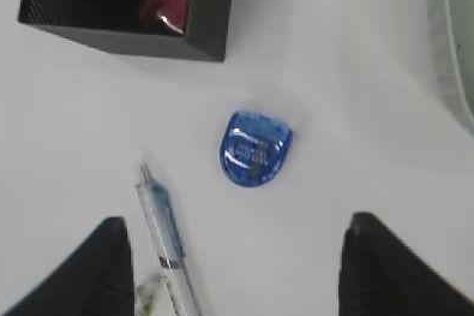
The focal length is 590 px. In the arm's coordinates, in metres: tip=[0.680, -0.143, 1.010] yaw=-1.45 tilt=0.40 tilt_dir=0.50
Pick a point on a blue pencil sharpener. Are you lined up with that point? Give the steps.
Blue pencil sharpener: at (255, 150)
Spot straight below the gripper: (282, 133)
Error right in the image ~ -0.015 m
Error up in the image ~ -0.008 m
Image right, in the arm's axes = (cos(yaw), sin(yaw)) = (cos(-1.45), sin(-1.45)) = (0.121, -0.993)
Image up, in the arm's axes = (-sin(yaw), cos(yaw)) = (0.993, 0.121)
Move = error right * image right + error up * image up = -0.015 * (0.121, -0.993) + (-0.008) * (0.993, 0.121) = (-0.010, 0.014) m
Goal = tip + move = (0.680, -0.143) + (-0.010, 0.014) = (0.670, -0.129) m
Distance to move = sqrt((-0.010)**2 + 0.014**2) = 0.017 m
Lined up (within 0.02 m)? 0.017 < 0.02, so yes
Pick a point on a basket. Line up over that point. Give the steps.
Basket: at (442, 23)
Spot straight below the gripper: (282, 133)
Error right in the image ~ 0.071 m
Error up in the image ~ 0.054 m
Image right, in the arm's axes = (cos(yaw), sin(yaw)) = (cos(-1.45), sin(-1.45)) = (0.121, -0.993)
Image up, in the arm's axes = (-sin(yaw), cos(yaw)) = (0.993, 0.121)
Move = error right * image right + error up * image up = 0.071 * (0.121, -0.993) + 0.054 * (0.993, 0.121) = (0.062, -0.064) m
Goal = tip + move = (0.680, -0.143) + (0.062, -0.064) = (0.742, -0.207) m
Distance to move = sqrt(0.062**2 + (-0.064)**2) = 0.089 m
Lined up already (within 0.02 m)? 0.089 >= 0.02, so no
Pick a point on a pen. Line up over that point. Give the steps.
Pen: at (174, 286)
Spot straight below the gripper: (282, 133)
Error right in the image ~ -0.061 m
Error up in the image ~ -0.086 m
Image right, in the arm's axes = (cos(yaw), sin(yaw)) = (cos(-1.45), sin(-1.45)) = (0.121, -0.993)
Image up, in the arm's axes = (-sin(yaw), cos(yaw)) = (0.993, 0.121)
Move = error right * image right + error up * image up = -0.061 * (0.121, -0.993) + (-0.086) * (0.993, 0.121) = (-0.093, 0.050) m
Goal = tip + move = (0.680, -0.143) + (-0.093, 0.050) = (0.587, -0.093) m
Distance to move = sqrt((-0.093)**2 + 0.050**2) = 0.106 m
Lined up already (within 0.02 m)? 0.106 >= 0.02, so no
